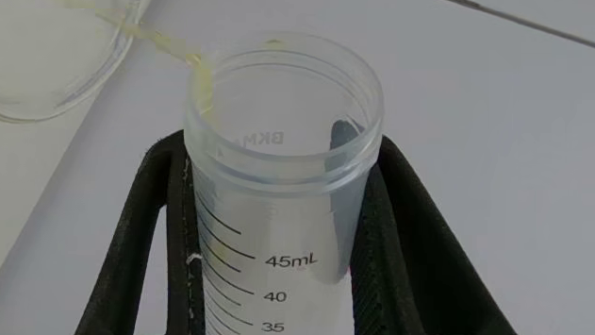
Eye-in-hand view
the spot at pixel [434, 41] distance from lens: 15.8 in
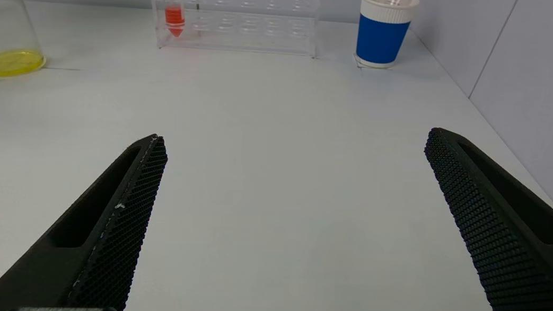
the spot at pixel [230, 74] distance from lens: 18.1 in
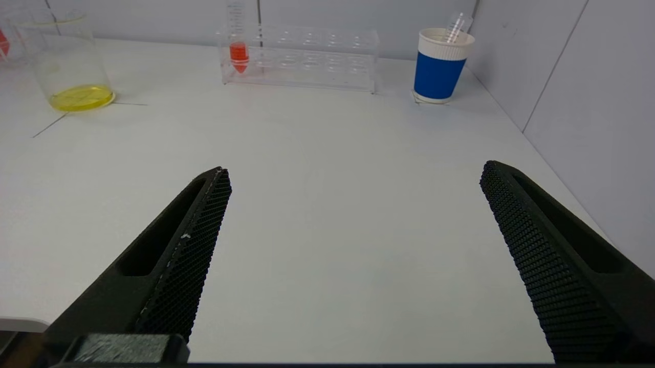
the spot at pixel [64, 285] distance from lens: 9.2 in
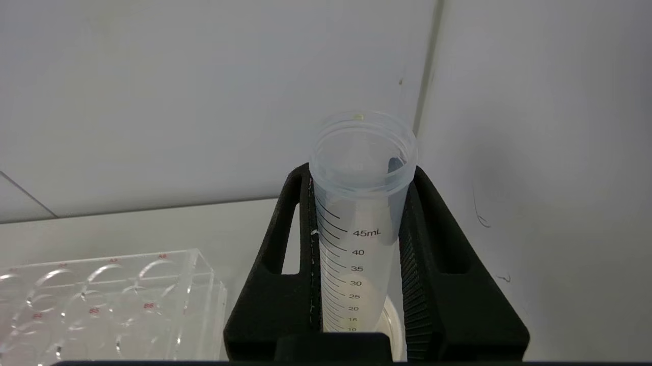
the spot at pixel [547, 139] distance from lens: 5.7 in
